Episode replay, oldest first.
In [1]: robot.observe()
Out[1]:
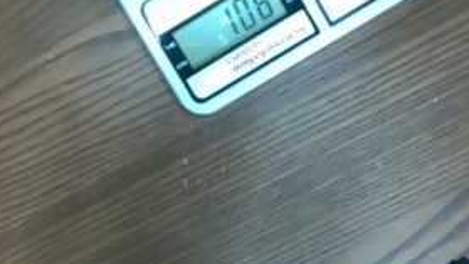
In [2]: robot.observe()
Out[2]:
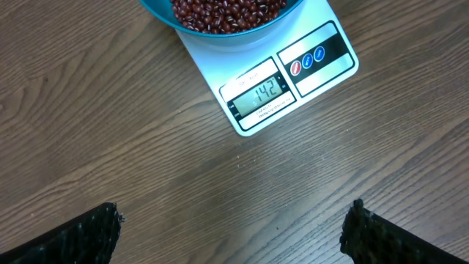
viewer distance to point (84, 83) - 0.290 m
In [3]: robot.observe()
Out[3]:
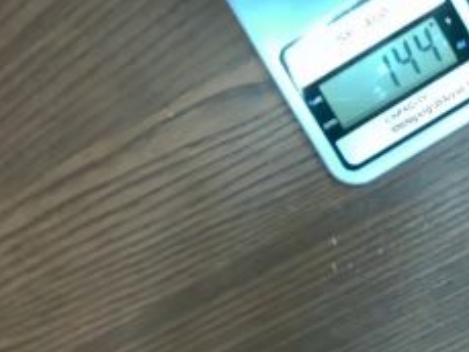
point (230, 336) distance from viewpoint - 0.288 m
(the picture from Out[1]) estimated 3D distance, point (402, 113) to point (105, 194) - 0.156 m
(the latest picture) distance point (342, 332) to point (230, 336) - 0.048 m
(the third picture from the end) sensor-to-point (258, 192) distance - 0.283 m
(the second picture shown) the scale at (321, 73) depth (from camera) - 0.256 m
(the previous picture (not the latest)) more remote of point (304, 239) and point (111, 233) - point (304, 239)
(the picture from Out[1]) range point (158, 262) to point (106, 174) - 0.054 m
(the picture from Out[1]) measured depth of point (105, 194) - 0.280 m
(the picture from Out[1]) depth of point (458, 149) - 0.285 m
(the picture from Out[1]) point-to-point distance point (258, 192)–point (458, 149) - 0.102 m
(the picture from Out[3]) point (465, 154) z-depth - 0.265 m
